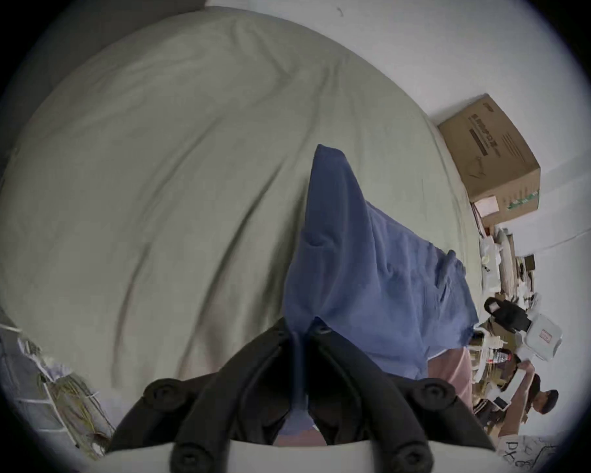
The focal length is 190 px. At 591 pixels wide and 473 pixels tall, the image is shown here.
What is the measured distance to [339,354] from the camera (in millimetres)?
66

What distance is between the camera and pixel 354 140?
0.24m

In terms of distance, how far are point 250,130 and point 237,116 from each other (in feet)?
0.08

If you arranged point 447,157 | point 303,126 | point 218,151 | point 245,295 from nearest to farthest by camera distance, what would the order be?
point 245,295
point 218,151
point 303,126
point 447,157

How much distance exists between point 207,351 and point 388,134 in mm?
431

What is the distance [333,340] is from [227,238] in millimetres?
96

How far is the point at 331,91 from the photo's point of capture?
0.873ft

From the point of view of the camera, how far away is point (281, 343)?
0.08m

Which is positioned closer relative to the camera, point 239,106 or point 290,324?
point 290,324

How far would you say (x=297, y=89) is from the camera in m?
0.22

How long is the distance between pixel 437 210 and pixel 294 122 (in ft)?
1.11

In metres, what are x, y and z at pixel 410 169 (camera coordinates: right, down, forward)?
(0.224, -0.134, 0.305)

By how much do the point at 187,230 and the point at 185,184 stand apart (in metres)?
0.04

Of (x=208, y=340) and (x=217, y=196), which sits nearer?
(x=208, y=340)

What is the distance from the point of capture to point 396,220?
0.734 feet

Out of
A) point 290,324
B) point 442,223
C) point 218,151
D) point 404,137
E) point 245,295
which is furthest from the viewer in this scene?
point 404,137

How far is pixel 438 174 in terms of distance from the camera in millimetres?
414

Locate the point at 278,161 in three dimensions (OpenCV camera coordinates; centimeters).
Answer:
(-1.6, -7.1, 16.6)

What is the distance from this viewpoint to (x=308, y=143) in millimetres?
192

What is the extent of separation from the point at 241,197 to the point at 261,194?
0.057ft

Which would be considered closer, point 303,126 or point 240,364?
point 240,364

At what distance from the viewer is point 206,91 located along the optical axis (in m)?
0.15

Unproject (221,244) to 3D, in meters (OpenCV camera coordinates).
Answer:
(-0.052, 0.005, 0.124)
